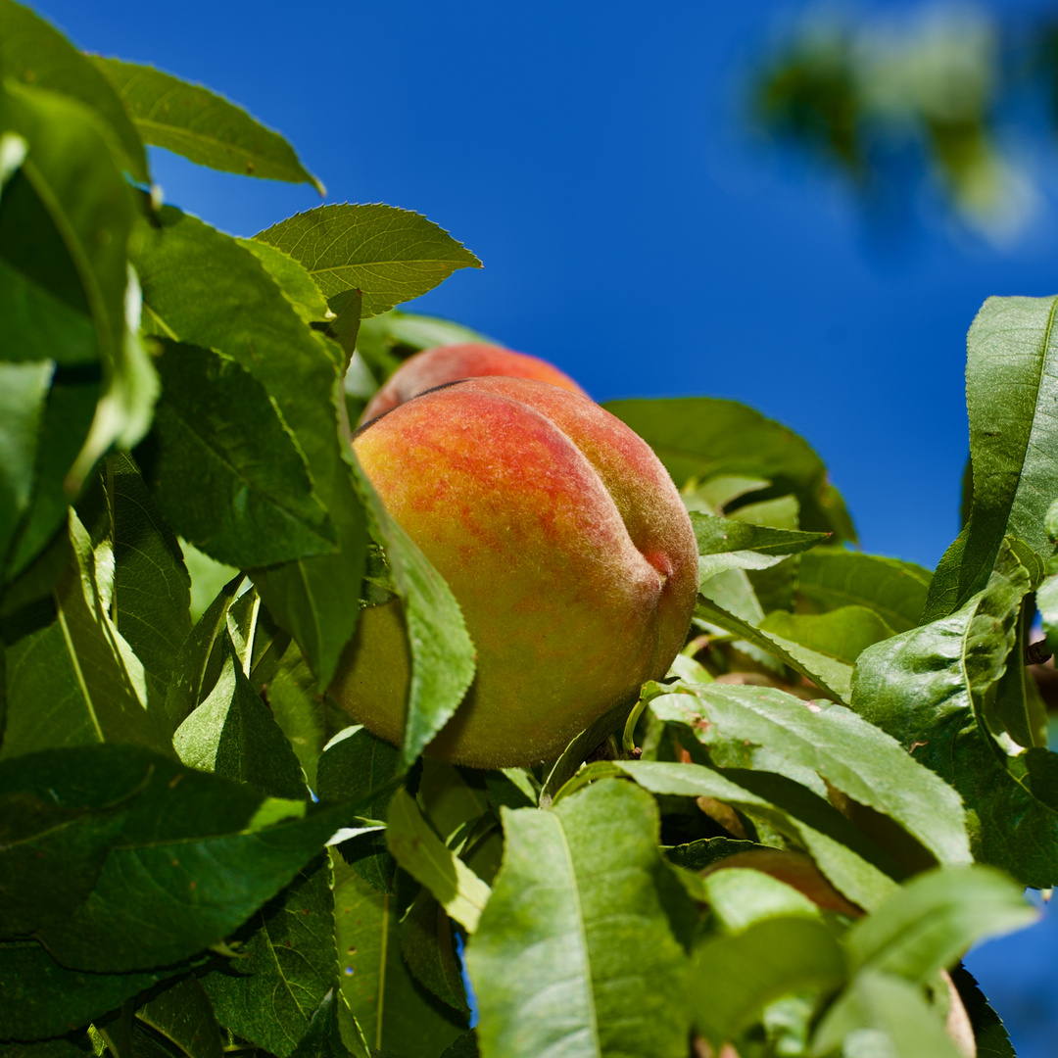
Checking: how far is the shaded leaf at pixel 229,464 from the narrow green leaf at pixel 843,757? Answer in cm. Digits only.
11.5

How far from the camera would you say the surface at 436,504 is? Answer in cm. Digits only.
30.3

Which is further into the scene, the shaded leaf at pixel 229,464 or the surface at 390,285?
surface at 390,285

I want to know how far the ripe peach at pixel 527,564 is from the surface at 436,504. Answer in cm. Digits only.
2.0

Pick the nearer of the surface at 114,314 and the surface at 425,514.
surface at 114,314

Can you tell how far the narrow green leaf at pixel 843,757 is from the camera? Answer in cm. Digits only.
27.8

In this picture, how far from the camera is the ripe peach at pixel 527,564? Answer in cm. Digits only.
30.2

